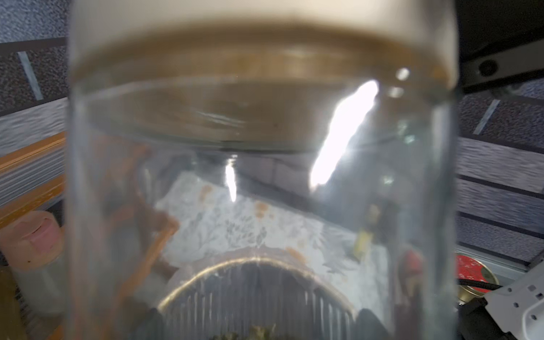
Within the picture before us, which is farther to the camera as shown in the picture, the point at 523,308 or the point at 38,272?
the point at 523,308

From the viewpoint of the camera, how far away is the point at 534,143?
53.9cm

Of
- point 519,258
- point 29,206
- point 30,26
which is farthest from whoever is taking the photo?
point 519,258

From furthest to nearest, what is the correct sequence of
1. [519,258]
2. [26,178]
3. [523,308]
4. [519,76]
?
[519,258] → [523,308] → [26,178] → [519,76]

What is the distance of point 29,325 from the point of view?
9.95 inches

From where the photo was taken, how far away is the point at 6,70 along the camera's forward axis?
344 mm

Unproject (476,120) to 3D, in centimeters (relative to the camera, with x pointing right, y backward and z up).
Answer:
(42.2, -54.4, 9.4)

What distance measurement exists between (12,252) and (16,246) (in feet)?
0.036

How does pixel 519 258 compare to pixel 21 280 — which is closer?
pixel 21 280

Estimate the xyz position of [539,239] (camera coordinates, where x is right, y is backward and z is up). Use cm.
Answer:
(63.0, -62.5, -15.5)

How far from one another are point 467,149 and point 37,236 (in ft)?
2.521

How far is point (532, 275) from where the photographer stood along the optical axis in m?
0.350

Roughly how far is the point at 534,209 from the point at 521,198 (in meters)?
0.039

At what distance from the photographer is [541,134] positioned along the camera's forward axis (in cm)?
52.4

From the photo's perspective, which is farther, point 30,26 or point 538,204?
point 538,204

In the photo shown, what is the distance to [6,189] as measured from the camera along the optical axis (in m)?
0.237

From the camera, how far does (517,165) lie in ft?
1.871

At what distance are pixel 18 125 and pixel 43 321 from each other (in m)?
0.302

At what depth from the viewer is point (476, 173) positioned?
1.977ft

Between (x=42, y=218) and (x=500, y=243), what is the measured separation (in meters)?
0.926

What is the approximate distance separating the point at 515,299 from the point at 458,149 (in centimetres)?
33.2

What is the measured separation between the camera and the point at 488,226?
64.7cm

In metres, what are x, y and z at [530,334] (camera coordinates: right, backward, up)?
(0.326, -0.331, -0.196)
